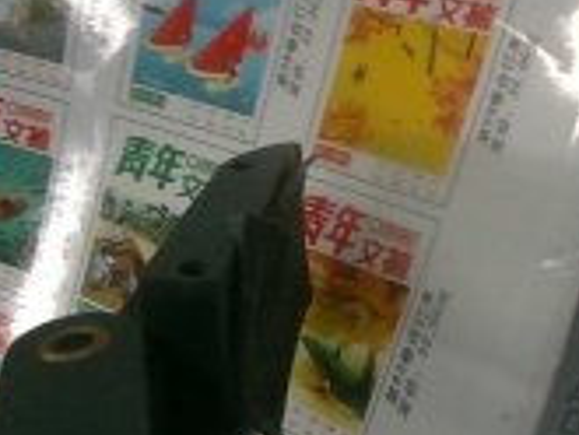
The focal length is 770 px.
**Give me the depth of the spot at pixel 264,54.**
5.0 in or so.

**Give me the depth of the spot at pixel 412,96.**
4.3 in or so.

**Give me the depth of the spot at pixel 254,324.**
3.1 in or so.

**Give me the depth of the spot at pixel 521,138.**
3.3 in or so.

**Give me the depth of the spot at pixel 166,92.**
5.4 in or so.

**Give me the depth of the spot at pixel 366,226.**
4.4 in or so.

